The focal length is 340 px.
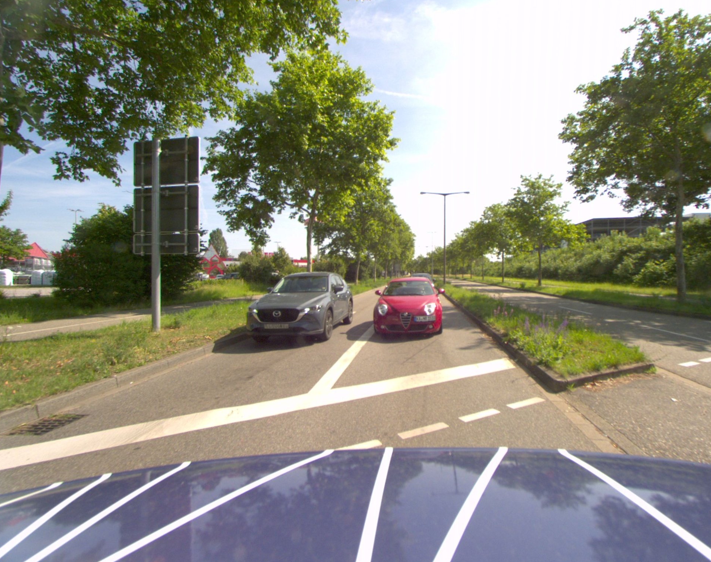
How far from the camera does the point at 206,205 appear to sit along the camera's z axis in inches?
369

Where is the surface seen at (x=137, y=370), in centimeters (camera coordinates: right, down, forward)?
(-362, 151, 612)

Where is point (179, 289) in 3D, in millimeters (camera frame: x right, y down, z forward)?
(-9272, 465, 19119)

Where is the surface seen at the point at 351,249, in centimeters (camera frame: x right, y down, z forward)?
(-28, -344, 3730)

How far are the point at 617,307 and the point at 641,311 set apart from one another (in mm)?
1738

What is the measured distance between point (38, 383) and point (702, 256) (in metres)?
38.2

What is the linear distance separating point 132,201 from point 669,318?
61.2ft

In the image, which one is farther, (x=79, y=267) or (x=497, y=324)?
(x=79, y=267)

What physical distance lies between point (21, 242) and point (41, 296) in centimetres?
4593

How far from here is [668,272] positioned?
27968 mm

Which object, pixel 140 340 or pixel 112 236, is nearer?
pixel 140 340

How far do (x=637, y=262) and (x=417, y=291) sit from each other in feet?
123

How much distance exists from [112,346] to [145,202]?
13.5 feet

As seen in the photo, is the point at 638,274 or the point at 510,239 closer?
the point at 638,274

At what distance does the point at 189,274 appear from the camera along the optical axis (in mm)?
19101

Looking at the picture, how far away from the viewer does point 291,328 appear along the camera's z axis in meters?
7.42

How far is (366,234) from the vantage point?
34576 millimetres

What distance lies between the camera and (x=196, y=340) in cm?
840

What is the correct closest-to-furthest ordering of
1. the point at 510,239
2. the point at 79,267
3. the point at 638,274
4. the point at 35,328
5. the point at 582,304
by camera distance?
the point at 35,328 → the point at 79,267 → the point at 582,304 → the point at 638,274 → the point at 510,239

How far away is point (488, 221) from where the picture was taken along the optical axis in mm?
46813

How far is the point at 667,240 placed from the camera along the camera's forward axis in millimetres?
31688

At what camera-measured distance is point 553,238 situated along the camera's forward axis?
92.9ft

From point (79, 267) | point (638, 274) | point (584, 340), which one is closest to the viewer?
point (584, 340)
